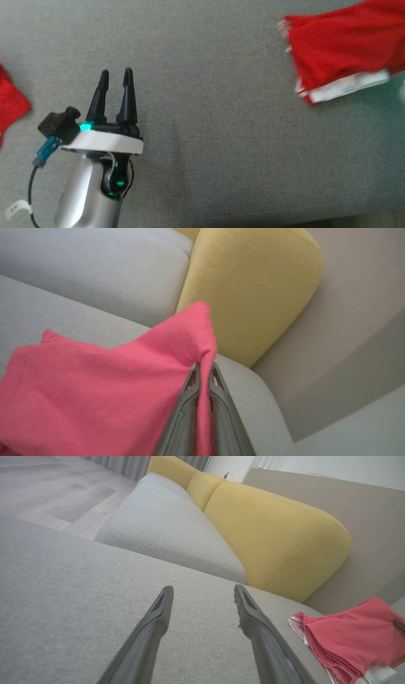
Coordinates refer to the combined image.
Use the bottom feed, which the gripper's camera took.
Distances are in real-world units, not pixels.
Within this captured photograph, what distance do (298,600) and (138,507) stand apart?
2.666ft

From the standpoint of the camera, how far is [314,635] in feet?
1.000

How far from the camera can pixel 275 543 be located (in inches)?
24.37

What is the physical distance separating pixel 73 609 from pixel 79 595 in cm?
2.1

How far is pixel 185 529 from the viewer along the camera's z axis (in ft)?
1.984

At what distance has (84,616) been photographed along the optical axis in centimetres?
15.8

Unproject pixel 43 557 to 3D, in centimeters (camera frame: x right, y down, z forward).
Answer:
(-21.2, -2.6, 19.7)

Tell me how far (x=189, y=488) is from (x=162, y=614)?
2613mm

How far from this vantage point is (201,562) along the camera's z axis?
0.538 meters

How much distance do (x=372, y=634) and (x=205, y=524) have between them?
77.9 cm

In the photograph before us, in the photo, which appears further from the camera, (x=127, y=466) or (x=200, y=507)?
(x=127, y=466)

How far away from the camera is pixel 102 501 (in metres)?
1.406

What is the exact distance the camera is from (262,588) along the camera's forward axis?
64.6cm

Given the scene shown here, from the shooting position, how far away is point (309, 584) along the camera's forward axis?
659 mm

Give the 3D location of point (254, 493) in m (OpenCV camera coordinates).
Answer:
(0.296, -0.477, 0.878)

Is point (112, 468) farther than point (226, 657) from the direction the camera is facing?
Yes

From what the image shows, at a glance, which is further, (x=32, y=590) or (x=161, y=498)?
(x=161, y=498)
